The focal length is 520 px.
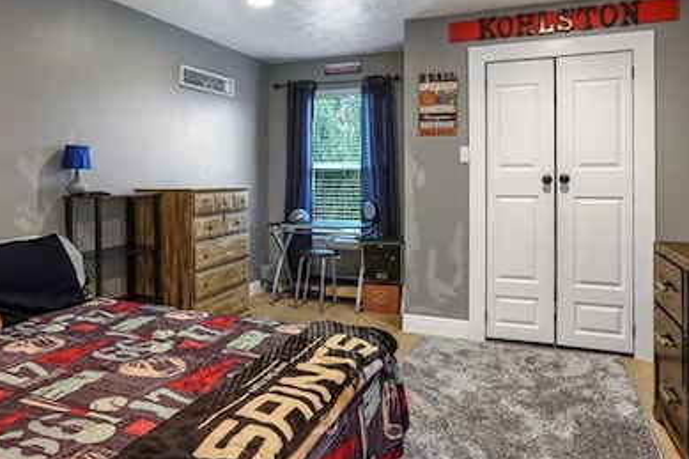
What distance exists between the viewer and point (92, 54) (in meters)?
3.24

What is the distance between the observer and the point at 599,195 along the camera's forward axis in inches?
148

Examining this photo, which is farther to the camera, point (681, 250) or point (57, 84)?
point (57, 84)

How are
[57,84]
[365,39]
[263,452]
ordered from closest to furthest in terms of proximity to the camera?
[263,452] → [57,84] → [365,39]

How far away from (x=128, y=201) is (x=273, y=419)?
2.78 metres

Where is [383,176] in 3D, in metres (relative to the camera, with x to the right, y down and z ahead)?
(0.37, -0.54, 5.19)

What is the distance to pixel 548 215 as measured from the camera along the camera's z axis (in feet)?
12.7

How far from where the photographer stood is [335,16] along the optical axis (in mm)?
3868

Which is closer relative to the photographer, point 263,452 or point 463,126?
point 263,452

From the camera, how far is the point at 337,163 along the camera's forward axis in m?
5.52

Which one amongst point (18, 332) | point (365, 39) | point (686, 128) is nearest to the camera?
point (18, 332)

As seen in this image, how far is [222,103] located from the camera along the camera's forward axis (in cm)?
477

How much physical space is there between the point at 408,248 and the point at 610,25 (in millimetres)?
2109

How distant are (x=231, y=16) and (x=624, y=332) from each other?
3.59 m

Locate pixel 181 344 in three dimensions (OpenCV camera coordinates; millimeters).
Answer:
(-652, 449, 2082)

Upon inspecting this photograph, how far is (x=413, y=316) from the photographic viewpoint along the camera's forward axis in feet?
14.1

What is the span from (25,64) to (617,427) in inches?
143

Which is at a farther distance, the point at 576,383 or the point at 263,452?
the point at 576,383

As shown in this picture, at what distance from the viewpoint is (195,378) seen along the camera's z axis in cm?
176

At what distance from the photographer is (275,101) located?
5.61 meters

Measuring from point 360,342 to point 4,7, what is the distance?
257 centimetres

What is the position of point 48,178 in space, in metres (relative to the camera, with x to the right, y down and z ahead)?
(-1.79, -0.31, 3.00)

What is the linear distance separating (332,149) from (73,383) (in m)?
4.13
